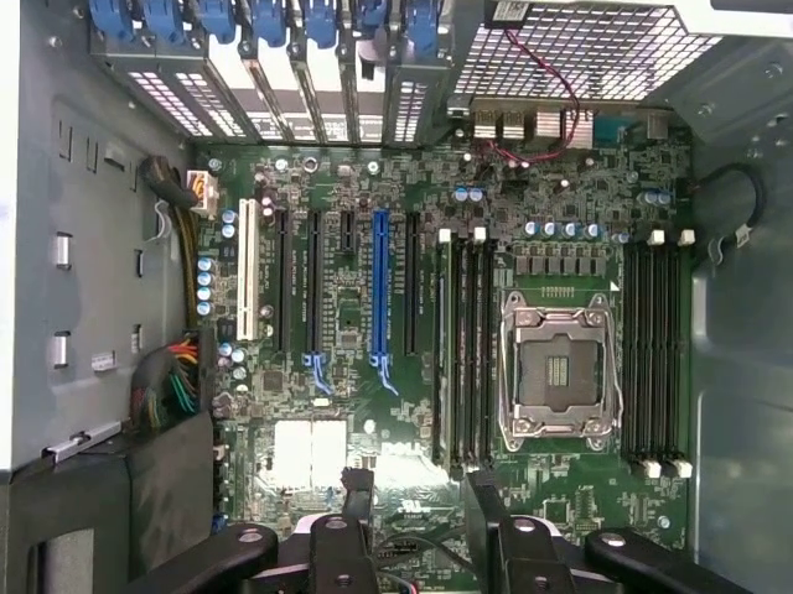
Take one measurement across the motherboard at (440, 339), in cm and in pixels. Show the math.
Actual size: about 30.2 cm
Edge pixels: (218, 339), (684, 339)
Size in the image = 684 - 218 = 466 px
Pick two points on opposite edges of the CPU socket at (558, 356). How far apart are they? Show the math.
Actual size: about 8.3 cm
Edge pixels: (558, 308), (560, 436)
Size in the image = sqrt((560 - 558)^2 + (436 - 308)^2) = 128 px
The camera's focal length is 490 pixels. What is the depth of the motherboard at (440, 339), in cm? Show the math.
Depth = focal length * actual size / size in the image = 490 * 30.2 / 466 = 31.8 cm
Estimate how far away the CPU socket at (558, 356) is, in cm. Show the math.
Depth = focal length * actual size / size in the image = 490 * 8.3 / 128 = 31.8 cm
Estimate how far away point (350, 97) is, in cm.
24.1
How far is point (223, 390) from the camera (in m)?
0.308
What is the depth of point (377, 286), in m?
0.306
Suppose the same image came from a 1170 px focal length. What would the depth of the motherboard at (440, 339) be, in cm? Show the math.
Depth = focal length * actual size / size in the image = 1170 * 30.2 / 466 = 75.8 cm
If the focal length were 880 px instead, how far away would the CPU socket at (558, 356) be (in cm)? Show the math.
Depth = focal length * actual size / size in the image = 880 * 8.3 / 128 = 57.1 cm
